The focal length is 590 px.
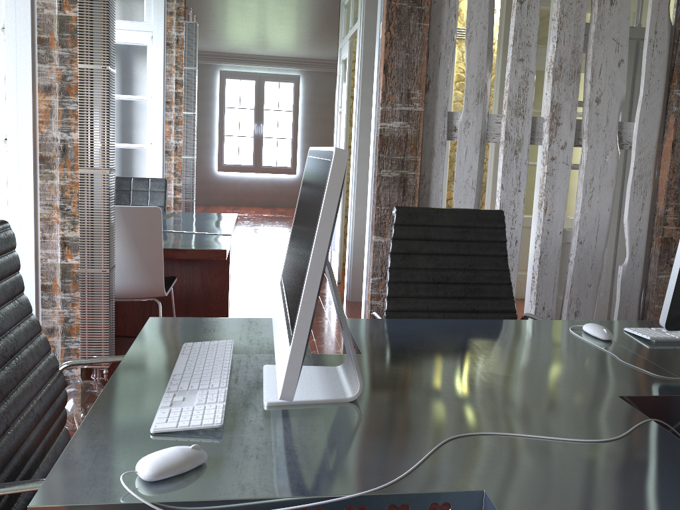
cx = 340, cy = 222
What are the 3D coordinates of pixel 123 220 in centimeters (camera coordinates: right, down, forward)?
(-99, -1, 270)

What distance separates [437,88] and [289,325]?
1.64 m

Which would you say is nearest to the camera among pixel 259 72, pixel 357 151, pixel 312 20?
pixel 357 151

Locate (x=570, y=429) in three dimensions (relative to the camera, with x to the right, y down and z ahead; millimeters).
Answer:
(415, 374, 1058)

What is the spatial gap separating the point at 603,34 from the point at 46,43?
7.34 ft

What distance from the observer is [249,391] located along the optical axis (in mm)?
1158

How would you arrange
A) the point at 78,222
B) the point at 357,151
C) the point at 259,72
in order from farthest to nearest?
the point at 259,72
the point at 357,151
the point at 78,222

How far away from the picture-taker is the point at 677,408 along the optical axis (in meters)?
1.24

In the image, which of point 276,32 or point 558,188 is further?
point 276,32

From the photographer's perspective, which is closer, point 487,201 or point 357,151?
point 357,151

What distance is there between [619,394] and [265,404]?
29.0 inches

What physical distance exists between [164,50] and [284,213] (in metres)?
5.94

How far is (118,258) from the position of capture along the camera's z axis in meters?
2.76

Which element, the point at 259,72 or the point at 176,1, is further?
the point at 259,72

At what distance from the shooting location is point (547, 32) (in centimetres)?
741

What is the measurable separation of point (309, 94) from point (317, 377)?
437 inches

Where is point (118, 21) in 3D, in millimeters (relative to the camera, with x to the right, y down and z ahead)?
(-1947, -1763, 5168)

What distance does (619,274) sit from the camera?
2635mm

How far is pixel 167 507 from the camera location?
0.79 meters

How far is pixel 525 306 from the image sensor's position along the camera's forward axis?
424 cm

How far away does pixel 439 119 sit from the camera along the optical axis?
2.42 metres

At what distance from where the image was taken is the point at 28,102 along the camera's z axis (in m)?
2.26

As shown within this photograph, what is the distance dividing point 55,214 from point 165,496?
180 centimetres
